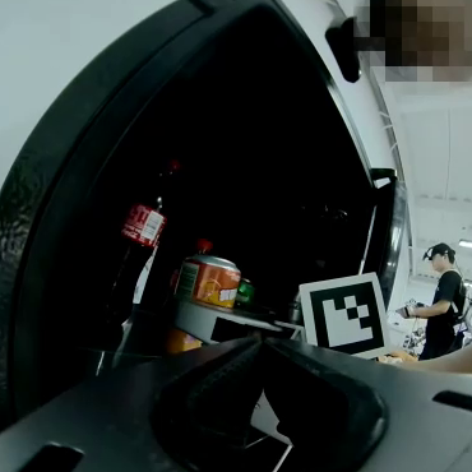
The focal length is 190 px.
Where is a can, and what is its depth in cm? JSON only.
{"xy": [209, 280], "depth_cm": 18.4}
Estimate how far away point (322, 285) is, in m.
0.142
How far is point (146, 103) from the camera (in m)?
0.067
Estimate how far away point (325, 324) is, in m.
0.132
